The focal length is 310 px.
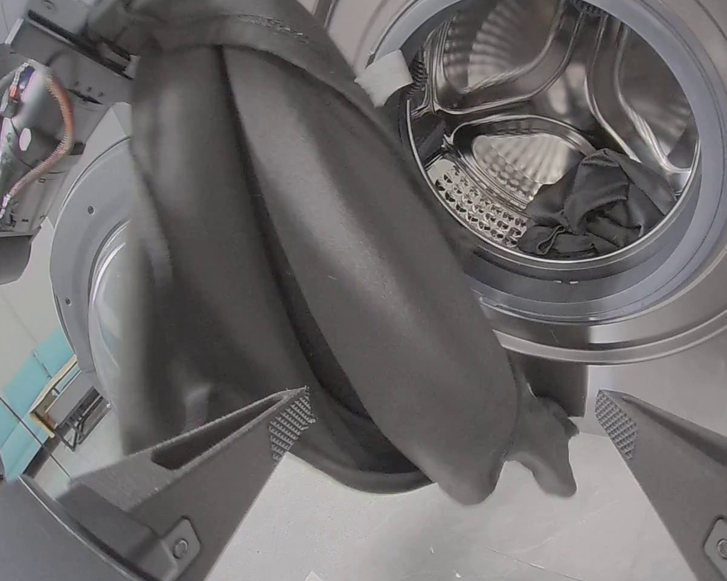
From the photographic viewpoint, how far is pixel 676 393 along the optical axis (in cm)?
24.0

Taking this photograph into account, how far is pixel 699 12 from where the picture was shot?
59 mm

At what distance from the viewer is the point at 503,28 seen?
334 millimetres

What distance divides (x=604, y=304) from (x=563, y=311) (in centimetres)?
4.6

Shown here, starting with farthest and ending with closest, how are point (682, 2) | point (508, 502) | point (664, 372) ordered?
point (508, 502) → point (664, 372) → point (682, 2)

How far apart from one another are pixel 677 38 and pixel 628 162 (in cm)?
24.4

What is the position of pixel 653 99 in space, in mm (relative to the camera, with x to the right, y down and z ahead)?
(388, -256, 256)

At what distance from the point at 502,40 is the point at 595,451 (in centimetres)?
68.2

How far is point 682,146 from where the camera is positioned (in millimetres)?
273

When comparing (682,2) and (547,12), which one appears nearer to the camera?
(682,2)

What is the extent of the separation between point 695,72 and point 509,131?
41.4 cm

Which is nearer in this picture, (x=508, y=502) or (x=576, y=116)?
(x=576, y=116)

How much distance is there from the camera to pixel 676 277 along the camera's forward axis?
17.0cm

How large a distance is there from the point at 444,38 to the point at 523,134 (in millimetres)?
220

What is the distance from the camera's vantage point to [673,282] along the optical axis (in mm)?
174

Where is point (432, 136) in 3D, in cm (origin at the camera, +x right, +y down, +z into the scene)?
(11.3, -27.1, 49.9)

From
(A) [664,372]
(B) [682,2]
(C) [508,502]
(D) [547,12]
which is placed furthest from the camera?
(C) [508,502]

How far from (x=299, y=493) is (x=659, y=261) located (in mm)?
819

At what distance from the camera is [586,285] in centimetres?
27.7

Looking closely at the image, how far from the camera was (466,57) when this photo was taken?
1.358ft

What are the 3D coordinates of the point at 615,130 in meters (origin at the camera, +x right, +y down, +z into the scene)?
(0.355, -0.226, 0.315)

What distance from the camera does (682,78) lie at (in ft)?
0.288

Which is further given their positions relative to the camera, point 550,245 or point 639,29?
point 550,245
